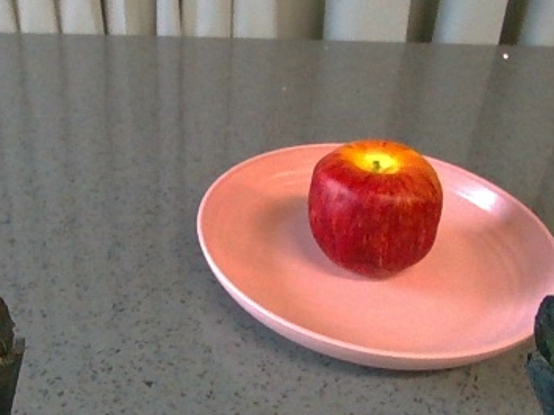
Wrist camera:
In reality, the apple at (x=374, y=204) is 6.9 cm wide.
